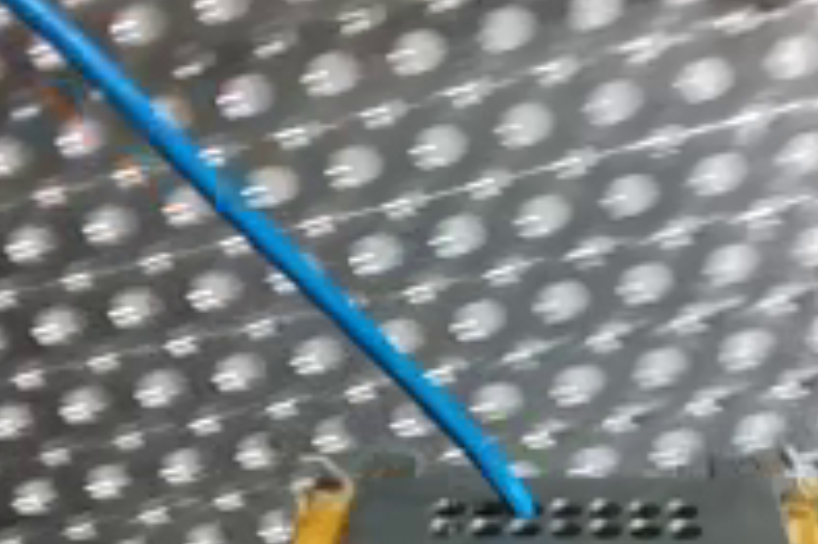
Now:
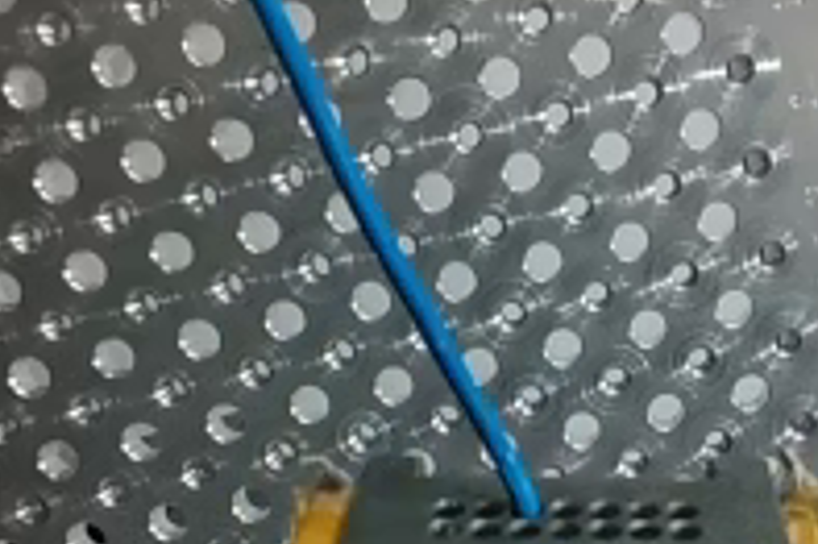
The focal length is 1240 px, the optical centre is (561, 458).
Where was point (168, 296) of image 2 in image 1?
[547, 343]
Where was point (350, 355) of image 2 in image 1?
[719, 400]
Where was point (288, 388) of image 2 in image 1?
[656, 430]
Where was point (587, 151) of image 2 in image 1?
out of view
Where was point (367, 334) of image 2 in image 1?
[737, 380]
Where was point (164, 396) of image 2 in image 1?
[537, 436]
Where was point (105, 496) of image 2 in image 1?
hidden
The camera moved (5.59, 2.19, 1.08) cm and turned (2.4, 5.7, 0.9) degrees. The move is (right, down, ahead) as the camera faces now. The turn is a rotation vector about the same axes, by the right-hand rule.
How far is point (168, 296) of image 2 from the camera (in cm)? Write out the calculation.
In image 1: (547, 343)
Lens distortion: small
Corrected for the turn = (547, 343) rotated by (-2.4, -5.7, -0.9) degrees = (422, 396)
Parallax in x = 422 - 168 = 254 px
Pixels from centre = 422 - 561 = -139 px
Depth = (focal length * move right - pixels from centre * move ahead) / parallax = (1240 * 5.59 - (-139) * 1.08) / 254 = (6931.6 - (-150.12)) / 254 = 7081.72 / 254 = 27.9 cm
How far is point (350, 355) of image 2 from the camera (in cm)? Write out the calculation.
In image 1: (719, 400)
Lens distortion: small
Corrected for the turn = (719, 400) rotated by (-2.4, -5.7, -0.9) degrees = (594, 451)
Parallax in x = 594 - 350 = 244 px
Pixels from centre = 594 - 561 = 33 px
Depth = (focal length * move right - pixels from centre * move ahead) / parallax = (1240 * 5.59 - 33 * 1.08) / 244 = (6931.6 - 35.64) / 244 = 6895.96 / 244 = 28.3 cm
